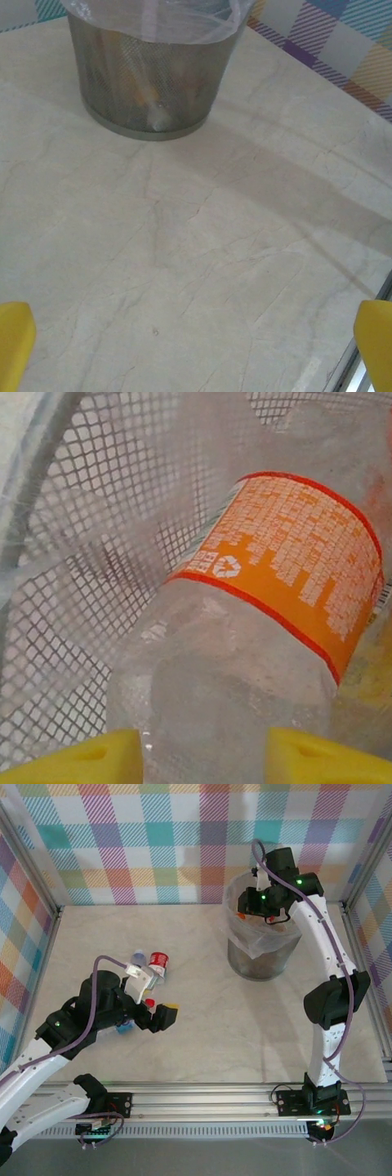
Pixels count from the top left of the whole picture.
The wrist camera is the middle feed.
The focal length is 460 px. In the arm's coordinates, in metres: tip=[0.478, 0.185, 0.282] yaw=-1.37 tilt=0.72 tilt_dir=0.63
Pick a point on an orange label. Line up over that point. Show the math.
Orange label: pixel (282, 578)
Going straight down, the gripper lands at: (324, 689)
Gap right in the picture ≈ 0.015 m (measured parallel to the ground, though from here the point appears left of the landing spot)
Gap up in the picture ≈ 0.037 m
Picture right, in the arm's axes = (cos(yaw), sin(yaw)) = (cos(-1.37), sin(-1.37)) = (0.199, -0.980)
Picture up, in the arm's axes = (-sin(yaw), cos(yaw)) = (0.980, 0.199)
Move = gap right * picture right + gap up * picture up = 0.015 * (0.199, -0.980) + 0.037 * (0.980, 0.199) = (0.039, -0.007) m
Goal = tip + move = (0.478, 0.185) + (0.039, -0.007) = (0.517, 0.178) m
Length of the move = sqrt(0.039^2 + (-0.007)^2) = 0.040 m
Lined up before the move (within 0.02 m)? 0.040 >= 0.02, so no
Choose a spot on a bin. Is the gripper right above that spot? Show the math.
Bin: pixel (95, 520)
Going straight down, the gripper lands at: (324, 689)
Gap right in the picture ≈ -0.032 m
Gap up in the picture ≈ 0.054 m
Picture right, in the arm's axes = (cos(yaw), sin(yaw)) = (cos(-1.37), sin(-1.37)) = (0.199, -0.980)
Picture up, in the arm's axes = (-sin(yaw), cos(yaw)) = (0.980, 0.199)
Move = gap right * picture right + gap up * picture up = -0.032 * (0.199, -0.980) + 0.054 * (0.980, 0.199) = (0.047, 0.042) m
Goal = tip + move = (0.478, 0.185) + (0.047, 0.042) = (0.525, 0.227) m
Length of the move = sqrt(0.047^2 + 0.042^2) = 0.063 m
Lined up (within 0.02 m)? 0.063 >= 0.02, so no
